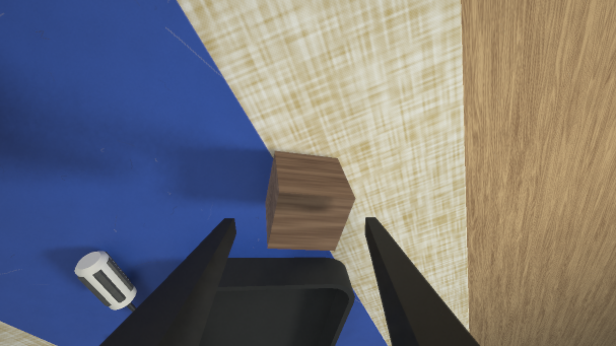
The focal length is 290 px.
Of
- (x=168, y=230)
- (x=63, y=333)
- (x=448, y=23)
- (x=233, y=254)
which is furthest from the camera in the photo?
(x=63, y=333)

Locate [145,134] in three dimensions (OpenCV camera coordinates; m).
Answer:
(-0.099, -0.023, 0.176)

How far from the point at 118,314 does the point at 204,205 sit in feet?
0.516

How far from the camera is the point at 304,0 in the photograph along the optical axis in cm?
15.1

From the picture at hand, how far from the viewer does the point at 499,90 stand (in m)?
1.161

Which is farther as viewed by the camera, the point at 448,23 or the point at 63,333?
the point at 63,333

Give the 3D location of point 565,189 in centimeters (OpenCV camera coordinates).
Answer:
(138.7, 8.9, 156.3)

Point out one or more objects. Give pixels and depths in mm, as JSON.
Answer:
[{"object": "screwdriver", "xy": [106, 280], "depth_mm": 213}, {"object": "tray", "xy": [278, 309], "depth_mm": 299}, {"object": "cube", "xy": [306, 202], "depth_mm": 166}]

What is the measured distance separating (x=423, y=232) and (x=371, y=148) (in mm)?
115

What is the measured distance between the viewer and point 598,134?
1374mm

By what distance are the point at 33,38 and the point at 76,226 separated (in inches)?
5.03

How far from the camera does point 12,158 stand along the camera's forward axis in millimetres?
172

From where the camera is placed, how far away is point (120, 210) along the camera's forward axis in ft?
0.671

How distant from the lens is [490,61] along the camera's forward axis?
1085 millimetres

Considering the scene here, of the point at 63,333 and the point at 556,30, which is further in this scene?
the point at 556,30

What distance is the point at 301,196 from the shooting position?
0.163 meters

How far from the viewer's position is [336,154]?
20.8cm

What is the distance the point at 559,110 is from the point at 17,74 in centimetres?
168.0
